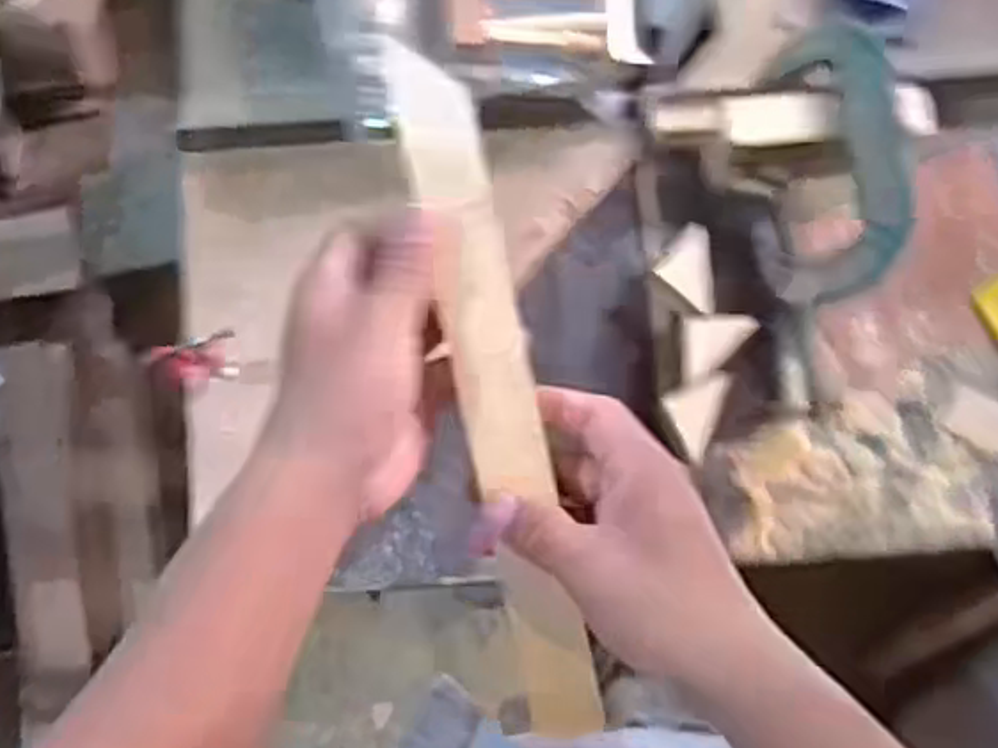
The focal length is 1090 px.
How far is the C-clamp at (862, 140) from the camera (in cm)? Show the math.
Edges: (838, 16), (845, 299)
Physical span ≈ 17.3 cm
Span in the image = √((845 - 838)² + (299 - 16)²) = 283 px
Depth = focal length · physical span / span in the image = 1090 · 17.3 / 283 = 66.6 cm
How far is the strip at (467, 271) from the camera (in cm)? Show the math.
Edges: (418, 52), (523, 502)
Physical span ≈ 20.0 cm
Span in the image = √((523 - 418)² + (502 - 52)²) = 462 px
Depth = focal length · physical span / span in the image = 1090 · 20.0 / 462 = 47.2 cm
